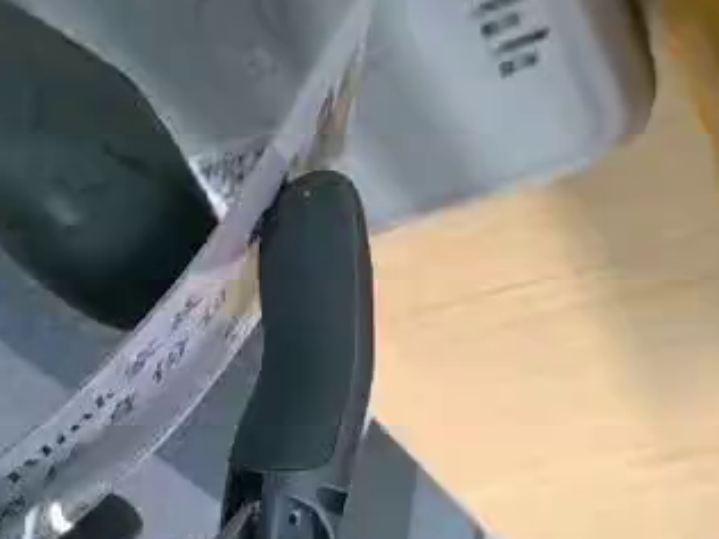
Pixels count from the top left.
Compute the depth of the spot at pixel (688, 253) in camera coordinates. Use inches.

9.4 inches

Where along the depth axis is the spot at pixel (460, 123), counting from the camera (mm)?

173 millimetres

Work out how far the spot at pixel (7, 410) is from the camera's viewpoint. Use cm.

185.9 centimetres

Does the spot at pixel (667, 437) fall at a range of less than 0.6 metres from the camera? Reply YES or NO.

YES

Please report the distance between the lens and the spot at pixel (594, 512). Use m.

0.337 metres

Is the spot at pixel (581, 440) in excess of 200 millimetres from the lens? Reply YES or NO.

YES

